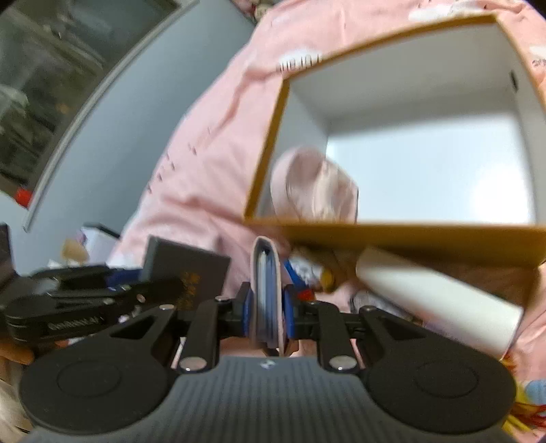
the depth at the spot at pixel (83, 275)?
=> about 180 millimeters
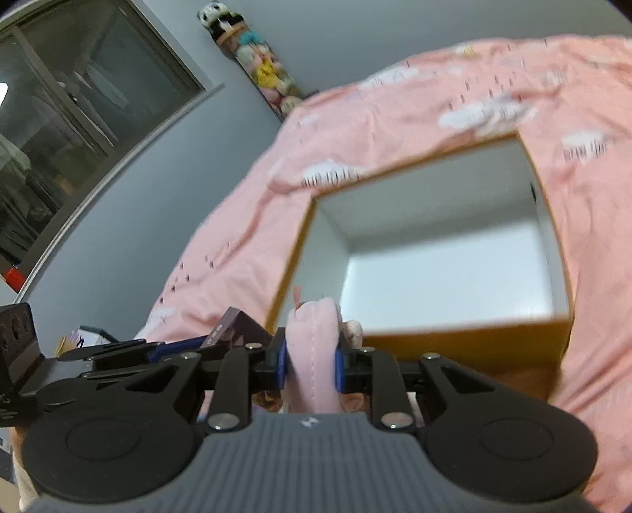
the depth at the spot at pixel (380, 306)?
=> about 370 millimeters
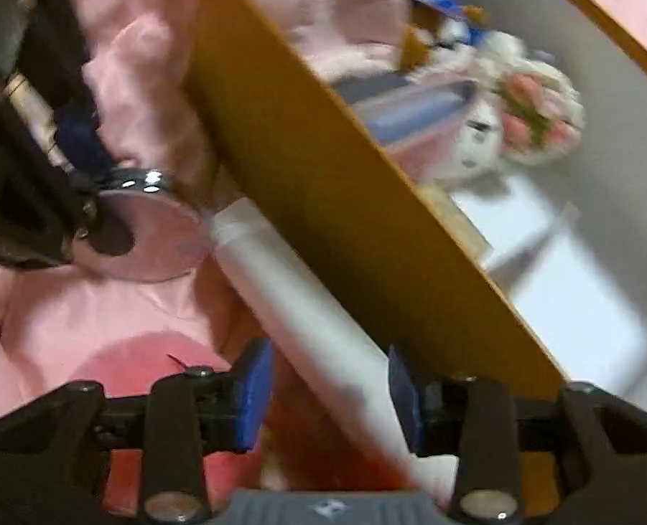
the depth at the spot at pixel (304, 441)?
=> about 216 millimeters
